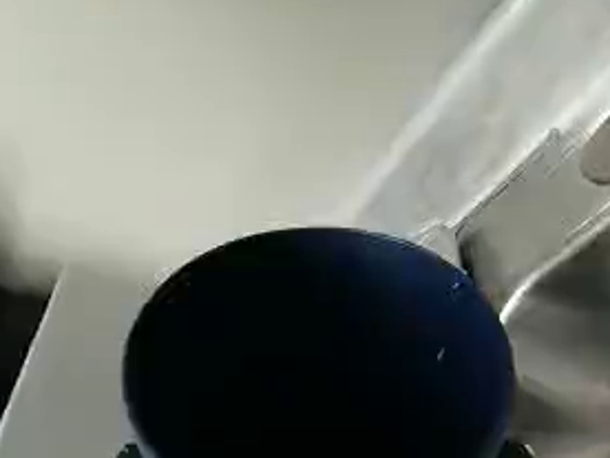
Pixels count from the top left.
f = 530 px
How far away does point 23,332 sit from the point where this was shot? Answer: The range from the camera to point 23,332 is 498 mm.
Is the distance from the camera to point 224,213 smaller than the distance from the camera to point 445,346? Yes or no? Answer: no
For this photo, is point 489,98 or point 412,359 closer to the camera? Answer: Of point 489,98 and point 412,359, the shallower in depth is point 412,359.
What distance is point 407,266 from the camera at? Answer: Measured from the camera, point 407,266 is 137 mm away.
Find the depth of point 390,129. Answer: In this image, the depth of point 390,129 is roughly 502 mm.
